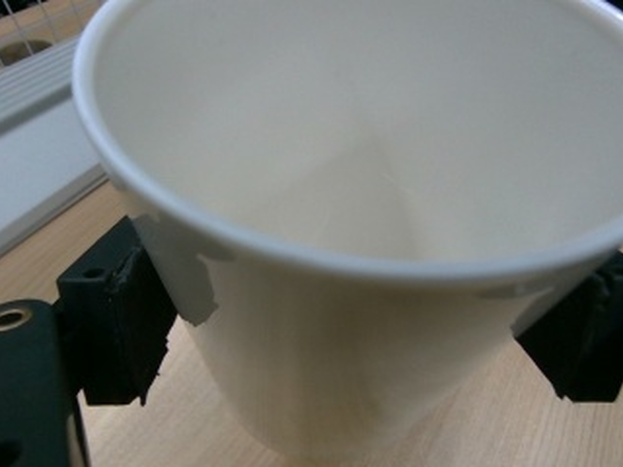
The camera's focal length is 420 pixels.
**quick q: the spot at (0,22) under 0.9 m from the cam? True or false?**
true

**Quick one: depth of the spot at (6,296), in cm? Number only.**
20.7

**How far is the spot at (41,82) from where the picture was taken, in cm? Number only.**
30.8

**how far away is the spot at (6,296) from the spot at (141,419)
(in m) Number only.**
0.100

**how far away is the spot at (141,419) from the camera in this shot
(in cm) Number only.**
17.1

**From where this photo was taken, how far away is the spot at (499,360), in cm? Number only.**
18.6

